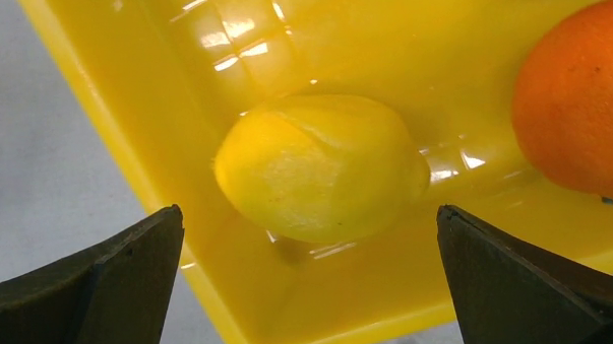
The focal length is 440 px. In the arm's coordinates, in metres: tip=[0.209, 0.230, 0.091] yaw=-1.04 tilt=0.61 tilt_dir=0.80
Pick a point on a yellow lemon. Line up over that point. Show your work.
Yellow lemon: at (323, 172)
Where the gripper would land: (319, 208)
Error right in the image ≈ 0.002 m
Error up in the image ≈ 0.014 m
Image right, in the arm's axes = (cos(yaw), sin(yaw)) = (cos(-1.04), sin(-1.04)) = (0.506, -0.862)
Image up, in the arm's axes = (-sin(yaw), cos(yaw)) = (0.862, 0.506)
Move = error right * image right + error up * image up = 0.002 * (0.506, -0.862) + 0.014 * (0.862, 0.506) = (0.013, 0.005) m
New position = tip + move = (0.209, 0.230) + (0.013, 0.005) = (0.222, 0.235) m
Distance to move = sqrt(0.013^2 + 0.005^2) = 0.014 m
Lined up before the move (within 0.02 m)? 0.014 < 0.02, so yes
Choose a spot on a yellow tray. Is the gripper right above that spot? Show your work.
Yellow tray: at (209, 6)
Where the gripper would land: (319, 208)
Error right in the image ≈ -0.060 m
Error up in the image ≈ 0.077 m
Image right, in the arm's axes = (cos(yaw), sin(yaw)) = (cos(-1.04), sin(-1.04)) = (0.506, -0.862)
Image up, in the arm's axes = (-sin(yaw), cos(yaw)) = (0.862, 0.506)
Move = error right * image right + error up * image up = -0.060 * (0.506, -0.862) + 0.077 * (0.862, 0.506) = (0.036, 0.091) m
New position = tip + move = (0.209, 0.230) + (0.036, 0.091) = (0.245, 0.321) m
Distance to move = sqrt(0.036^2 + 0.091^2) = 0.098 m
Lined up (within 0.02 m)? 0.098 >= 0.02, so no
